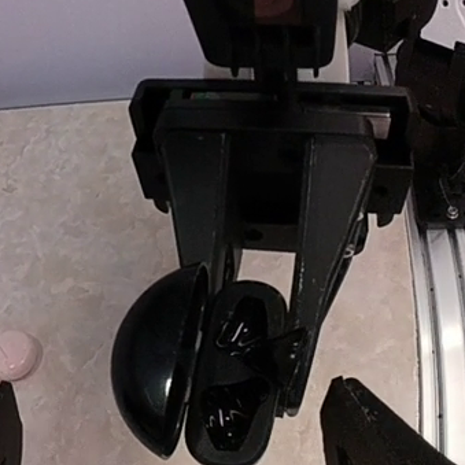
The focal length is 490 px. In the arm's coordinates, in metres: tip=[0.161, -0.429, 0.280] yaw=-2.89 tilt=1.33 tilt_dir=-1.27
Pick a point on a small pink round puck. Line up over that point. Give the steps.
Small pink round puck: at (14, 353)
Spot straight below the gripper: (169, 410)
Error right in the picture ≈ -0.199 m
Error up in the picture ≈ 0.164 m
Picture right, in the arm's axes = (cos(yaw), sin(yaw)) = (cos(-2.89), sin(-2.89)) = (-0.969, -0.249)
Picture up, in the arm's axes = (-sin(yaw), cos(yaw)) = (0.249, -0.969)
Move = error right · picture right + error up · picture up = -0.199 · (-0.969, -0.249) + 0.164 · (0.249, -0.969) = (0.234, -0.109) m
Goal = tip + move = (0.161, -0.429) + (0.234, -0.109) = (0.395, -0.538) m
Length of the move = √(0.234² + (-0.109)²) = 0.258 m
Lined up before the move (within 0.02 m)? 0.258 ≥ 0.02, so no
